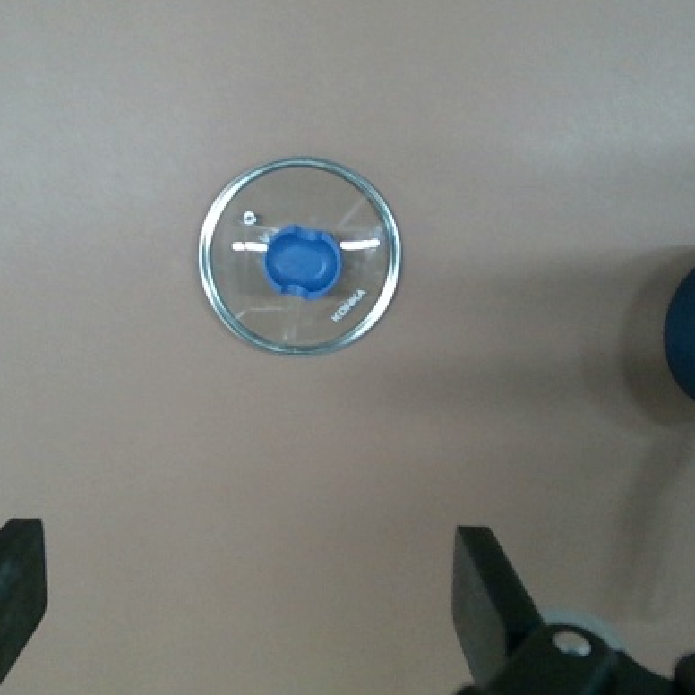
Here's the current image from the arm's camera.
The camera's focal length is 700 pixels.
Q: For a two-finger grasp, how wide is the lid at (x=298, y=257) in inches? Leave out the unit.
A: 6.8
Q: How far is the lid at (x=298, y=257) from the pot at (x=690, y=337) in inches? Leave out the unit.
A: 13.1
